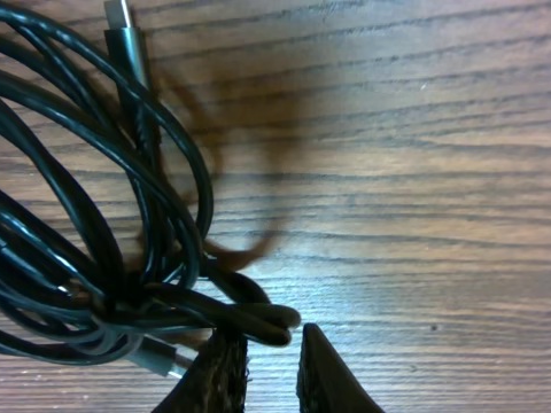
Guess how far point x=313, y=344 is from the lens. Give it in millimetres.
79 mm
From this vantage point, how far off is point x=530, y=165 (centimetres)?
12.6 cm
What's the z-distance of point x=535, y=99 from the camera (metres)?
0.118 m
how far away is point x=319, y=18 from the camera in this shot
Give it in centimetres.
11.0 cm
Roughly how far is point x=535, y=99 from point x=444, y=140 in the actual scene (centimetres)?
3.1 cm
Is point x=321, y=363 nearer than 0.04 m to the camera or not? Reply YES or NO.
NO
